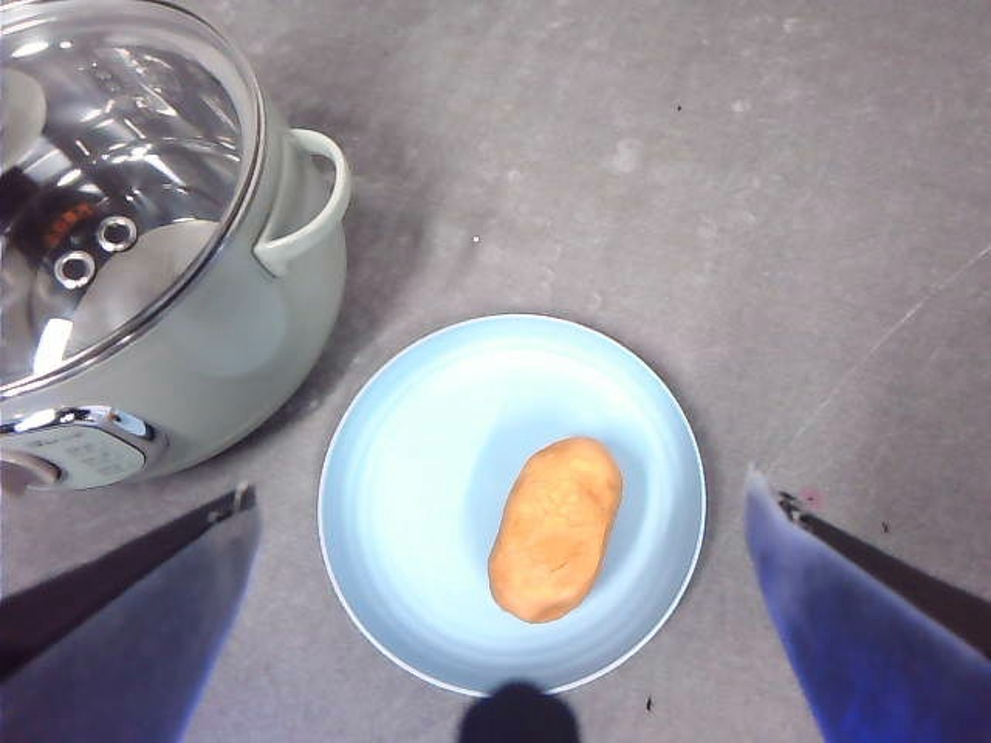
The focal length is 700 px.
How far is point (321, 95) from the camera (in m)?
0.520
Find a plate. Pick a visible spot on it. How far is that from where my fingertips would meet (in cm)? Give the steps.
Where the fingertips would meet: pixel (507, 504), depth ≈ 13.4 cm
Plate: pixel (418, 463), depth ≈ 38.8 cm
Ahead = object depth - fingertip depth = 38.8 - 13.4 = 25.4 cm
Right of the fingertips ≈ -4.9 cm
Down from the fingertips ≈ 2.7 cm
Straight-line distance = sqrt(ahead^2 + right^2 + down^2) = sqrt(25.4^2 + (-4.9)^2 + 2.7^2) = 26.0 cm
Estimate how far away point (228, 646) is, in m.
0.101
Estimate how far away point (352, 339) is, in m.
0.432
